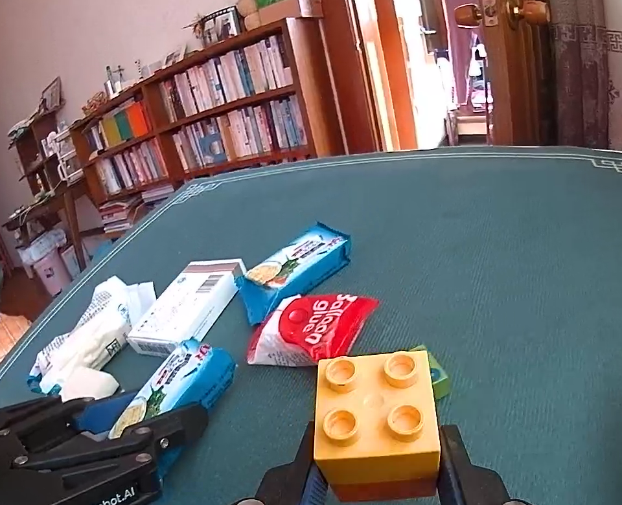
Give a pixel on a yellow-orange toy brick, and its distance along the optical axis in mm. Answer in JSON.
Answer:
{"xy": [376, 419], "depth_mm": 94}

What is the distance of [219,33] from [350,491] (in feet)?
5.882

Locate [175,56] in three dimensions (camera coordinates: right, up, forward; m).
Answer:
(-0.689, 0.979, 1.713)

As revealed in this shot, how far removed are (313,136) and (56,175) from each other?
1.965m

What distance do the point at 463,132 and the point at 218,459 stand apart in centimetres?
347.9

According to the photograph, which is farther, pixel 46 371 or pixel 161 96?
pixel 161 96

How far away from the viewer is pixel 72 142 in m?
2.105

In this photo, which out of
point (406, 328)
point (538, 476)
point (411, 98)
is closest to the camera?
point (538, 476)

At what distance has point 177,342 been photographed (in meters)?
0.271

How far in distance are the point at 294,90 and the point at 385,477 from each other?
4.775 ft

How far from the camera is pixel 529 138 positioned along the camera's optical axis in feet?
2.508

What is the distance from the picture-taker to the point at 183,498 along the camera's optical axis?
17.7cm

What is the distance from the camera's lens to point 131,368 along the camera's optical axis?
0.959 feet

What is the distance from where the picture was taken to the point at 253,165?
1.675 meters

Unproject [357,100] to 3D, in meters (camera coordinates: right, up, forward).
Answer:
(0.162, 0.615, 1.517)

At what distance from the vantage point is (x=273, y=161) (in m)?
1.636

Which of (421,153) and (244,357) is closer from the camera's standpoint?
(244,357)

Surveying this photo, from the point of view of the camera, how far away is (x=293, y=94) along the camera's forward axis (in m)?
1.435
